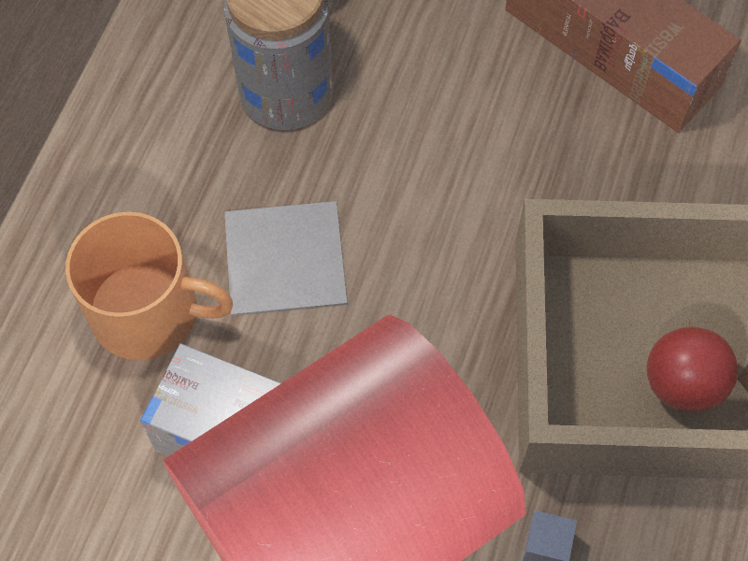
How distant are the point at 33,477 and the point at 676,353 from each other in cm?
50.1

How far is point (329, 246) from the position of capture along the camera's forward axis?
108.0cm

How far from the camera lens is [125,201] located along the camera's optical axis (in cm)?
110.3

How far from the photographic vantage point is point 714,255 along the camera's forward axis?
3.499ft

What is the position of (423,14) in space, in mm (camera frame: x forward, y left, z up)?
(1184, -45, 243)

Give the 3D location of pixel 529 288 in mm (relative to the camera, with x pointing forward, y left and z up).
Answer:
(985, -118, -6)

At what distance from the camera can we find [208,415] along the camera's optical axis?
0.944 m

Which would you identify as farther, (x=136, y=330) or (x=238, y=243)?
(x=238, y=243)

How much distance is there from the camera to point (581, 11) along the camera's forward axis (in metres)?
1.103

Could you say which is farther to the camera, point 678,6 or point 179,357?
point 678,6

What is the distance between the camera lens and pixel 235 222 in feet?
3.578

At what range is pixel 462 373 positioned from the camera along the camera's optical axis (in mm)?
1036

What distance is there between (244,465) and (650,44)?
72.8cm

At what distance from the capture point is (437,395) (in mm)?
469

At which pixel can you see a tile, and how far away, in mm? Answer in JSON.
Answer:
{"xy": [284, 258], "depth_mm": 1076}

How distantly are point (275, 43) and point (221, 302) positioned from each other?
0.207 meters

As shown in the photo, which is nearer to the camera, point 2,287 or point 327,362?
point 327,362

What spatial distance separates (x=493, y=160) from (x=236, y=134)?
22.5 centimetres
